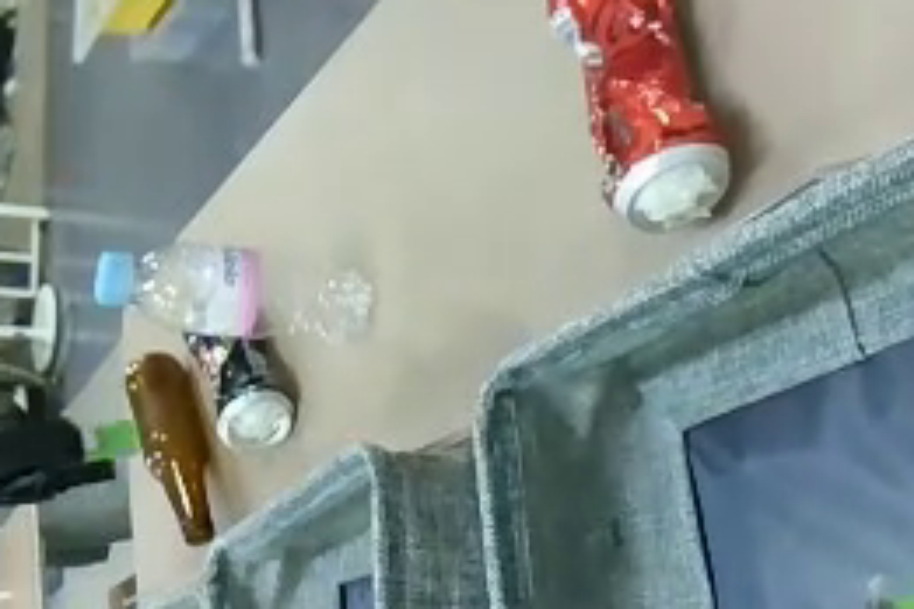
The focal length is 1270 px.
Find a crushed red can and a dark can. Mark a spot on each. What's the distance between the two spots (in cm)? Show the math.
Crushed red can: pixel (656, 131), depth ≈ 50.1 cm
Dark can: pixel (257, 411), depth ≈ 89.9 cm
Gap across the image ≈ 27.3 cm
Depth gap = 89.9 - 50.1 = 39.8 cm
Distance = √(gap across the image² + depth gap²) = √(27.3² + 39.8²) = 48.3 cm
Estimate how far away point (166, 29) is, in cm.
361.0
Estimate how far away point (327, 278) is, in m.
0.860
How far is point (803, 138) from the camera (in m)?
0.484
